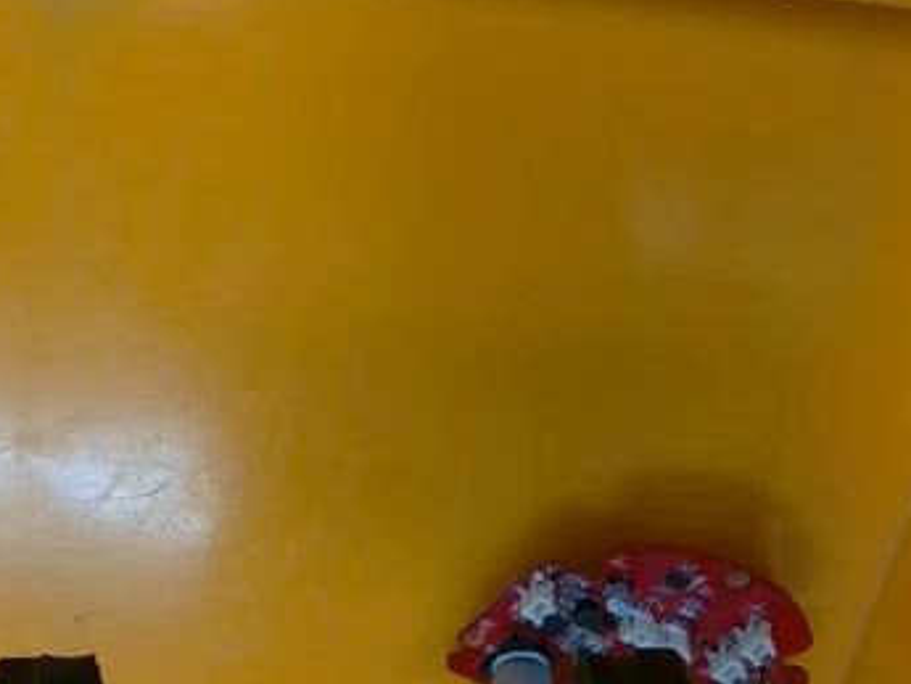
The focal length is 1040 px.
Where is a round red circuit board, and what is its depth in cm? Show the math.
Location: (738, 635)
Opposite edges: (460, 640), (811, 636)
Apparent span = √((811 − 460)² + (640 − 636)²) = 351 px
Actual span ≈ 9.0 cm
Distance from the camera = focal length × actual span ÷ apparent span = 1040 × 9.0 ÷ 351 = 26.7 cm
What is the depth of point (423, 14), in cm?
22.0
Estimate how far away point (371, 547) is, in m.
0.270
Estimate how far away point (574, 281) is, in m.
0.243
